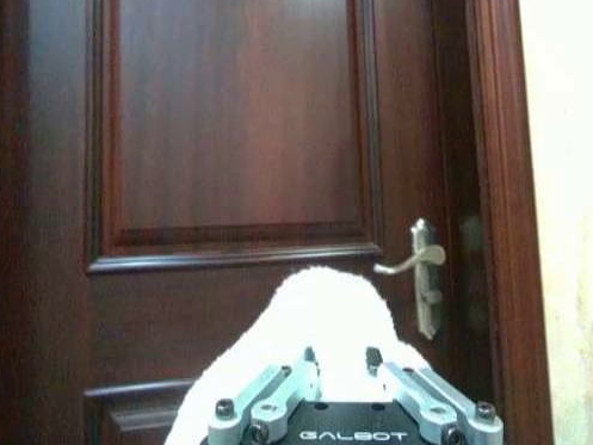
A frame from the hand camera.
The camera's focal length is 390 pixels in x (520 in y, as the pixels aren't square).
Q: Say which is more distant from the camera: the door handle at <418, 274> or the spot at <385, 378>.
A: The door handle at <418, 274>
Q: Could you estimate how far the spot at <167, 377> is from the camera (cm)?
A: Approximately 56.4 cm
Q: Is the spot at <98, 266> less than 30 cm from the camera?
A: No
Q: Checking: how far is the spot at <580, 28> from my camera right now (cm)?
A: Approximately 59.8 cm
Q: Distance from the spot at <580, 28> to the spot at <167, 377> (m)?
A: Approximately 0.758 m
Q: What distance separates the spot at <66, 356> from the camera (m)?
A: Approximately 0.547 m
